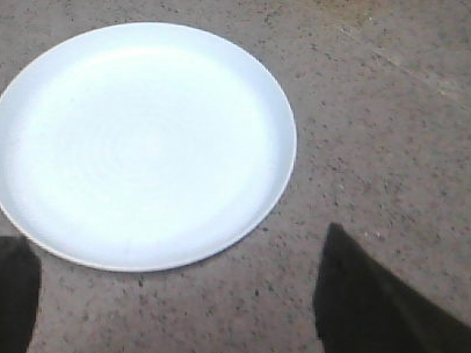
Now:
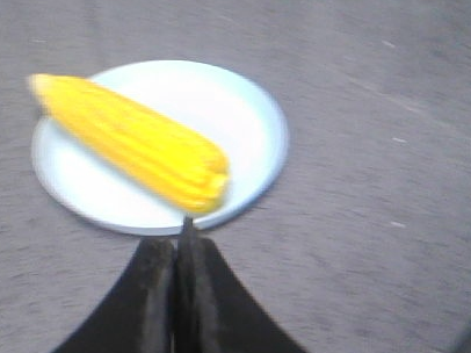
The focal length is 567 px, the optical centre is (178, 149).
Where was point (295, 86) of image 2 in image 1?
[302, 55]
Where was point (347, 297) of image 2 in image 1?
out of view
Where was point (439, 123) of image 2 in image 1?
out of view
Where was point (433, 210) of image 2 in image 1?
[469, 236]
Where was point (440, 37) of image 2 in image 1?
out of view
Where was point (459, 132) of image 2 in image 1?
out of view
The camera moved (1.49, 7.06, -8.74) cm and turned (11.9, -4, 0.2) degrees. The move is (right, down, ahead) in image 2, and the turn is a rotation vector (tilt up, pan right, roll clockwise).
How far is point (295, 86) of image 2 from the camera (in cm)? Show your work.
Same point in image 1: (302, 55)
Lens distortion: small
Without the rotation = (302, 55) rotated by (-11.9, 4, -0.2) degrees = (342, 173)
Shift in y = 173 - 86 = 87 px
Pixels from centre = 173 - 149 = 24 px
Depth = (focal length * move down - pixels from centre * move ahead) / shift = (567 * 7.06 - 24 * (-8.74)) / 87 = (4003.02 - (-209.76)) / 87 = 4212.78 / 87 = 48.4 cm
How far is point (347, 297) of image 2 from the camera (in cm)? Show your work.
Same point in image 1: out of view, so can't triangulate
Estimated depth: about 33.4 cm
